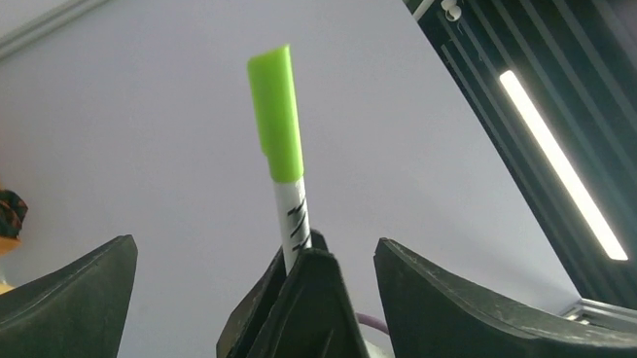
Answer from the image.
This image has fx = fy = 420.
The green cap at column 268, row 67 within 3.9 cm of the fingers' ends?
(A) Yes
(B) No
(B) No
